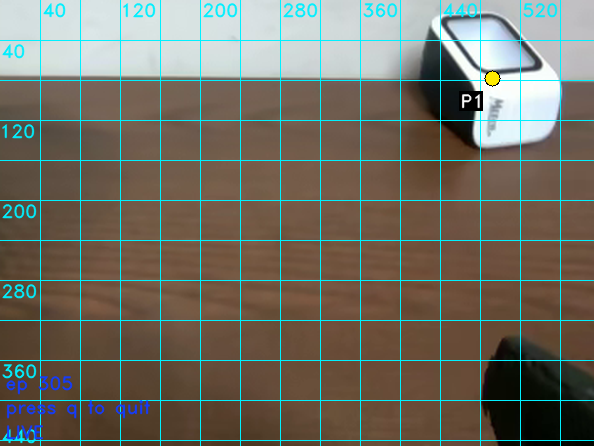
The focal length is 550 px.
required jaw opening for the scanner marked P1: 11.9 cm
